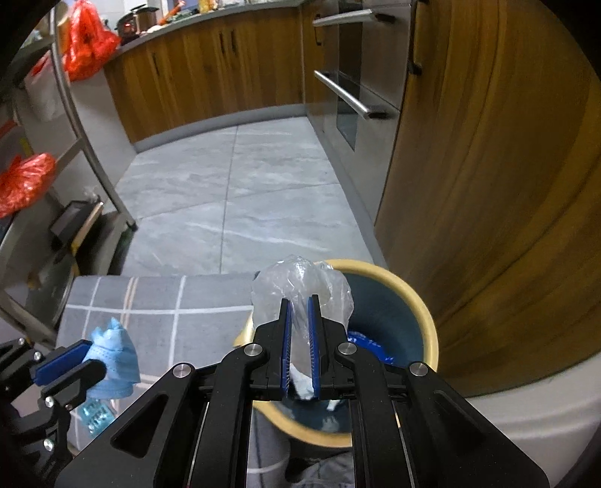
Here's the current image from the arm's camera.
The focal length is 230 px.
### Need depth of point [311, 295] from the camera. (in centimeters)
12.0 centimeters.

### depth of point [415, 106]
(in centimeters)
28.4 centimeters.

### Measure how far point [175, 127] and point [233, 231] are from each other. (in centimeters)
102.4 centimeters.

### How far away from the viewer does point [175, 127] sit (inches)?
46.5 inches.

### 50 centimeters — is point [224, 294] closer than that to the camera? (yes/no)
Yes.

